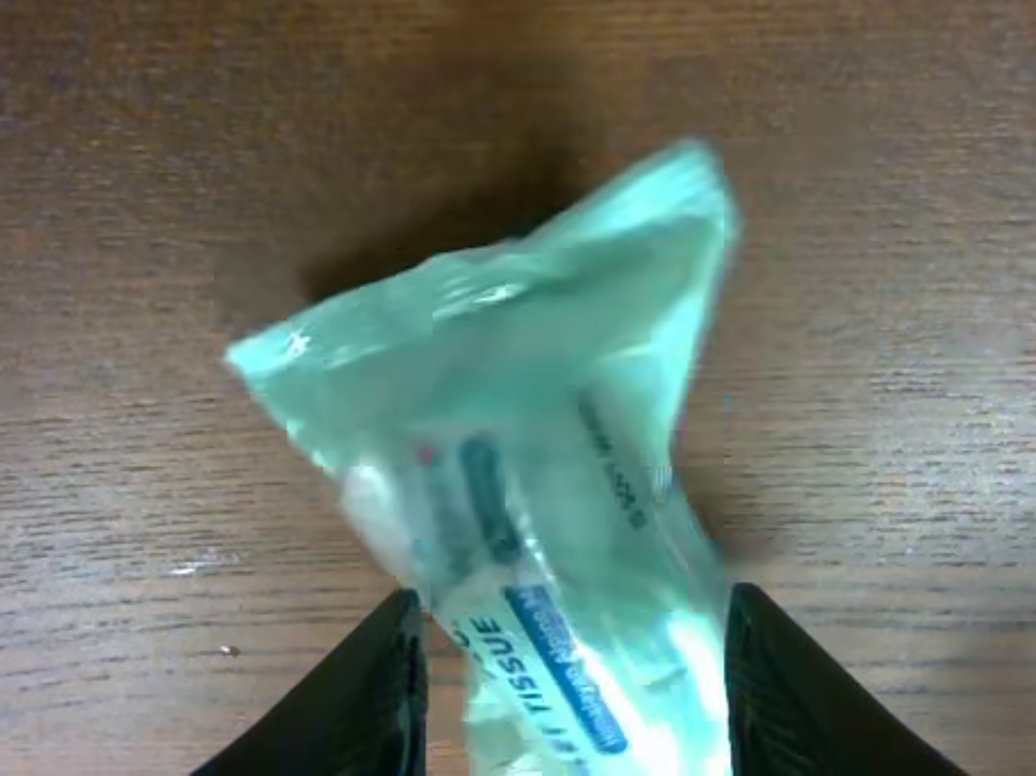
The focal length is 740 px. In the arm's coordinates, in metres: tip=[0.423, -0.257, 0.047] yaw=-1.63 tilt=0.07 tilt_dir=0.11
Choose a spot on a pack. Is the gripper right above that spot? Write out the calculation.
Pack: pixel (531, 458)
Where the gripper would land: (572, 622)
Offset right in the picture ≈ -0.006 m
Offset up in the picture ≈ 0.021 m
Picture right, in the arm's axes = (cos(yaw), sin(yaw)) = (cos(-1.63), sin(-1.63)) = (-0.059, -0.998)
Picture up, in the arm's axes = (-sin(yaw), cos(yaw)) = (0.998, -0.059)
Move = offset right * picture right + offset up * picture up = -0.006 * (-0.059, -0.998) + 0.021 * (0.998, -0.059) = (0.021, 0.005) m
Target = tip + move = (0.423, -0.257) + (0.021, 0.005) = (0.444, -0.252) m
Distance to move = sqrt(0.021^2 + 0.005^2) = 0.022 m
Lined up (within 0.02 m)? 0.022 >= 0.02, so no
